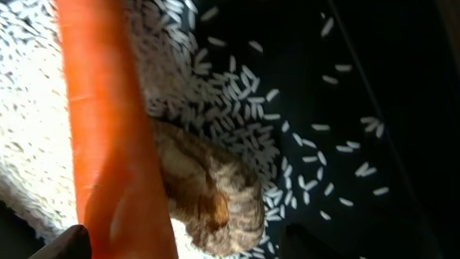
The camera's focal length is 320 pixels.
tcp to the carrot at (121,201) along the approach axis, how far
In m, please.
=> 0.012 m.
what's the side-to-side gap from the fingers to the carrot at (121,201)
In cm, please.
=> 2.0 cm to the left.
